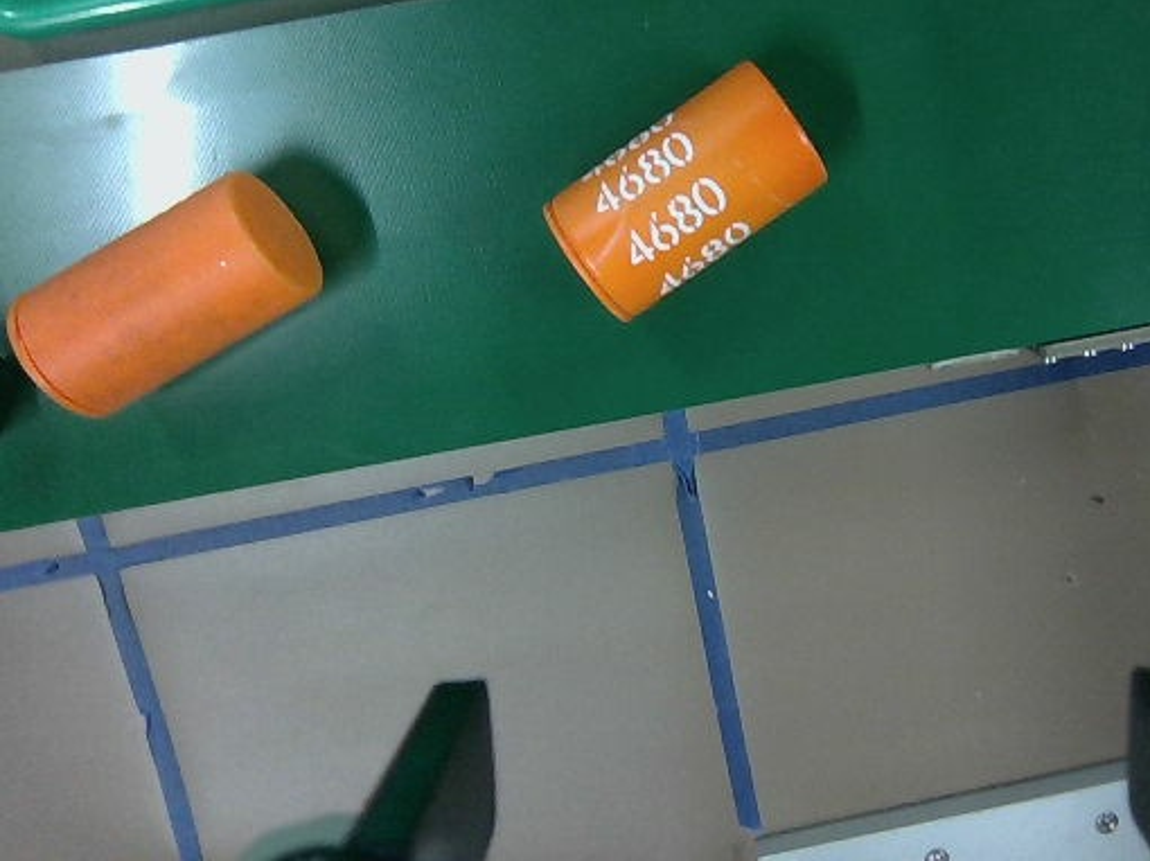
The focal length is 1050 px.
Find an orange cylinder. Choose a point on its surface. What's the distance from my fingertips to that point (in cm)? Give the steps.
Where the fingertips would meet: at (803, 697), depth ≈ 16.0 cm
Orange cylinder: at (222, 262), depth ≈ 32.4 cm
Ahead = object depth - fingertip depth = 32.4 - 16.0 = 16.4 cm
Right of the fingertips ≈ -16.8 cm
Down from the fingertips ≈ -7.6 cm
Straight-line distance = sqrt(ahead^2 + right^2 + down^2) = sqrt(16.4^2 + (-16.8)^2 + (-7.6)^2) = 24.7 cm
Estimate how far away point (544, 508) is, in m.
0.439
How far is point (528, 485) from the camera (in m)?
0.437
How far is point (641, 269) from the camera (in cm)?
32.2
